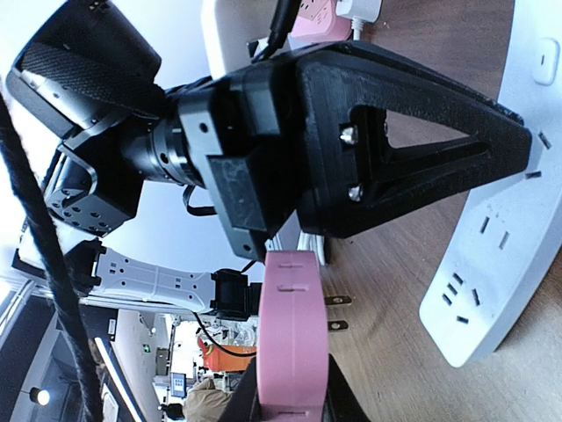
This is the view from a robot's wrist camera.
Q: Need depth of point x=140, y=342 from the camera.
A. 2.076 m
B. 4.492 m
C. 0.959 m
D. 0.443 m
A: B
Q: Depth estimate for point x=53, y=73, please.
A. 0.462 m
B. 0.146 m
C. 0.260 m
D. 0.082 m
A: D
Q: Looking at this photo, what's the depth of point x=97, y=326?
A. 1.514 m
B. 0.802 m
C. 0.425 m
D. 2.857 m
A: B
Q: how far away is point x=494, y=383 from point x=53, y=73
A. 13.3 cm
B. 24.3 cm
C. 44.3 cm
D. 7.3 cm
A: B
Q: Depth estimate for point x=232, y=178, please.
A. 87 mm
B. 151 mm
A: A
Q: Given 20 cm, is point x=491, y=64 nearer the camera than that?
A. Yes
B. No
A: A
